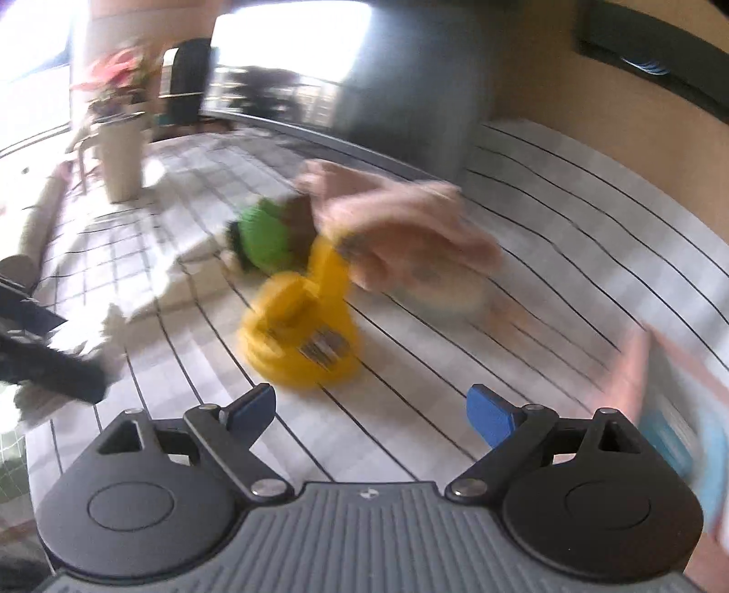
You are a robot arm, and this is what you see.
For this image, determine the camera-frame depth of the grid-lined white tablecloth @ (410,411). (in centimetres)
22.7
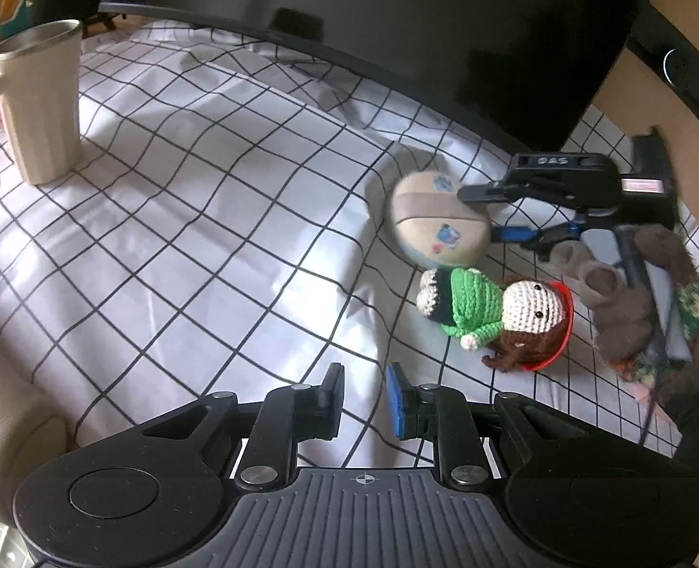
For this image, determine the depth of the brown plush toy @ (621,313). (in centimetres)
19.1
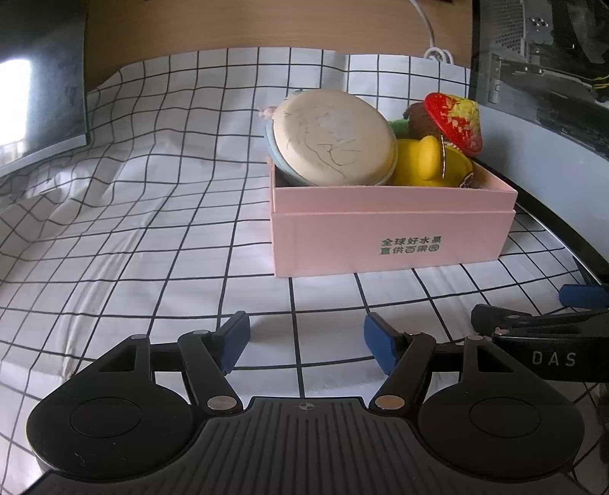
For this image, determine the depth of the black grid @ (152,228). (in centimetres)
25.6
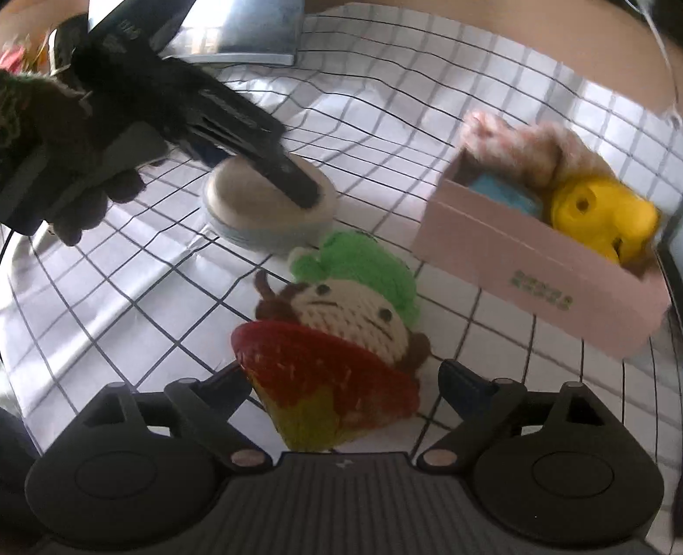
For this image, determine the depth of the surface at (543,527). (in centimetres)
3.2
